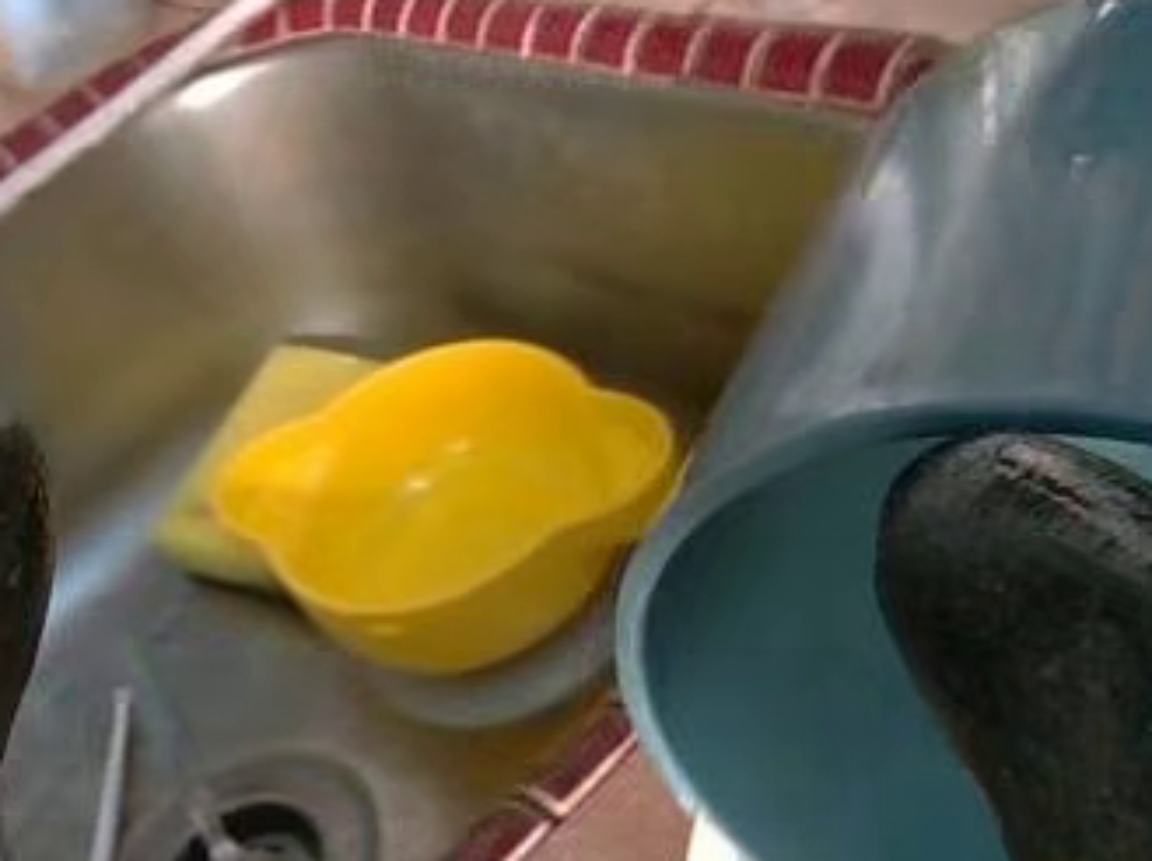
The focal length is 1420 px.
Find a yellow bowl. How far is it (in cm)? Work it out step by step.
Pixel: (442, 495)
Endpoints: (315, 620), (575, 370)
Size in the image = √((575 - 315)² + (620 - 370)²) = 361 px
Actual size ≈ 10.6 cm
Depth = focal length × actual size / size in the image = 1420 × 10.6 / 361 = 41.7 cm
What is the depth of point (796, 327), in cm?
13.0
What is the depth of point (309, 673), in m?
0.46
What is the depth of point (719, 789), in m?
0.15
